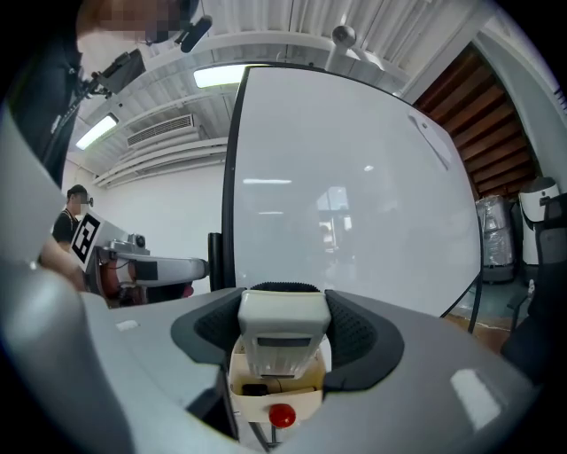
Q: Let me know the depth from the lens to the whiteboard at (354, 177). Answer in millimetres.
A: 250 millimetres
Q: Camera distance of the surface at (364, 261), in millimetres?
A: 226 millimetres
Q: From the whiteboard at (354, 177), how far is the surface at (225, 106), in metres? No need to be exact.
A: 2.08 metres
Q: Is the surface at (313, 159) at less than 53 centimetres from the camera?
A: Yep
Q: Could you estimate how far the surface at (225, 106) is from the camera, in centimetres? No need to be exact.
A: 135 centimetres
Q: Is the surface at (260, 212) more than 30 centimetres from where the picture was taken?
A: Nope
